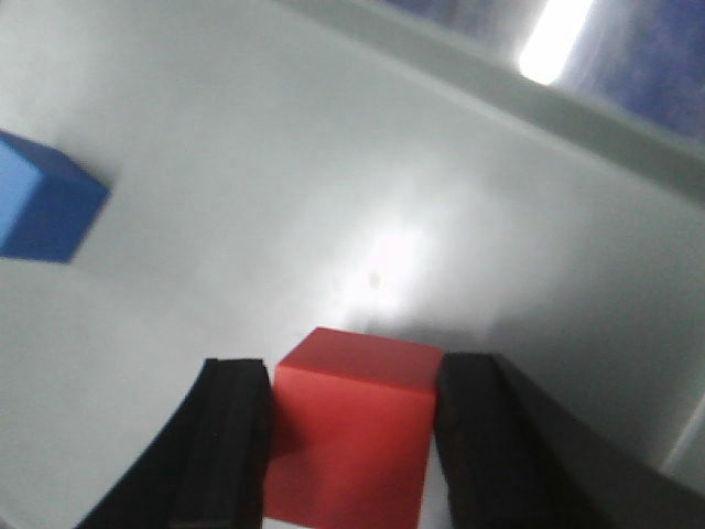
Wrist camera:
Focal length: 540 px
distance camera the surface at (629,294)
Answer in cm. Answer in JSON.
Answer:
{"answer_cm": 17.5}
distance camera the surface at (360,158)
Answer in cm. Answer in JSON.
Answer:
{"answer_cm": 19.8}
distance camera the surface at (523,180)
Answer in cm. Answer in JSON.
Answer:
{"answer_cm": 18.4}
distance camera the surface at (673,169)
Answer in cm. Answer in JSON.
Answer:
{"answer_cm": 16.8}
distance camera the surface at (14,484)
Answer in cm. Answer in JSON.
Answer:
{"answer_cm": 22.5}
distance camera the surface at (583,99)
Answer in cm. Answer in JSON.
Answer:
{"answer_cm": 16.6}
